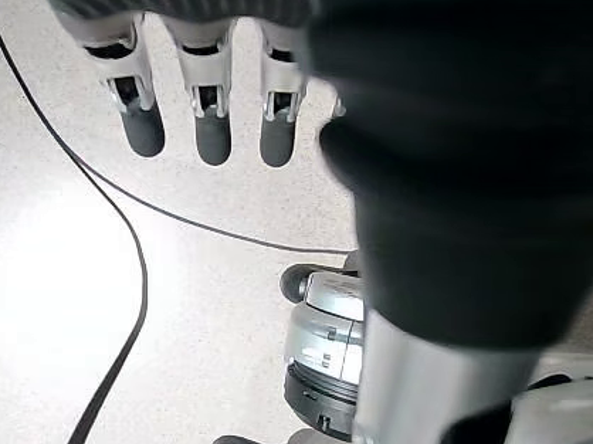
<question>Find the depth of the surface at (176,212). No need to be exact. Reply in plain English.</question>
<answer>Depth: 61cm.</answer>
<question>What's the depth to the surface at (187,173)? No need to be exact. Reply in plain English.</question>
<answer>Depth: 62cm.</answer>
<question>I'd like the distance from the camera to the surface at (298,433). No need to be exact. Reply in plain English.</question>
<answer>I'd estimate 59cm.</answer>
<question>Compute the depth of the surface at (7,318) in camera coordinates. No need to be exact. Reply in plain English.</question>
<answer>Around 56cm.</answer>
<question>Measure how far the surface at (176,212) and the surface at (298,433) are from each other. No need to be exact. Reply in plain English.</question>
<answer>Somewhere around 36cm.</answer>
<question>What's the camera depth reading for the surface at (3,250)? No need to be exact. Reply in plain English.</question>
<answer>57cm, roughly.</answer>
